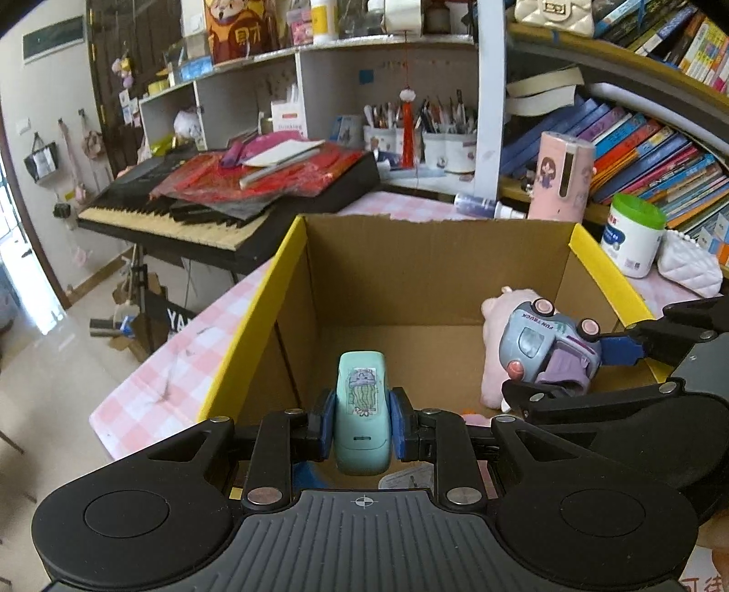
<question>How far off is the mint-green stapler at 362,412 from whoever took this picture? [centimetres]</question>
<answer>14 centimetres</answer>
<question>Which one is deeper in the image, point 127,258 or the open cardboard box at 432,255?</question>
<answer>point 127,258</answer>
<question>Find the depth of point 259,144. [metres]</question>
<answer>0.67 metres</answer>
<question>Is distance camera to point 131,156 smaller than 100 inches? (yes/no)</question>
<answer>yes</answer>
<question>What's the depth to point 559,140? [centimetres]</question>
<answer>35 centimetres</answer>
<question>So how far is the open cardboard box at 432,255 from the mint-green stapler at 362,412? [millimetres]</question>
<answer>175 millimetres</answer>
